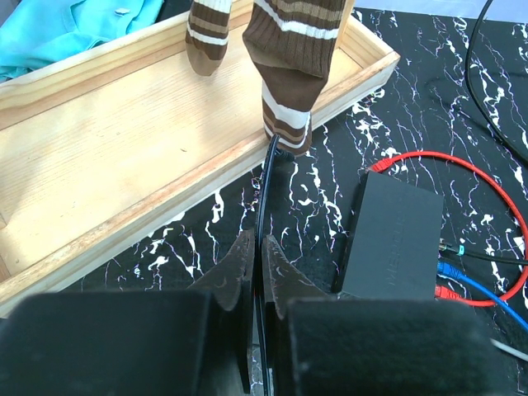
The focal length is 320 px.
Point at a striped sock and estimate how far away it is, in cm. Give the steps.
Location: (208, 29)
Edges: (185, 35), (227, 38)
Span in pixels = √((227 − 185)² + (38 − 35)²) = 42 px
Actual span ≈ 5.3 cm
Depth = focal length × actual span / span in pixels = 320 × 5.3 / 42 = 40.4 cm
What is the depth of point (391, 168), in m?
0.437
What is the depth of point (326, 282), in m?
0.089
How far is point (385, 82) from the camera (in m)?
0.493
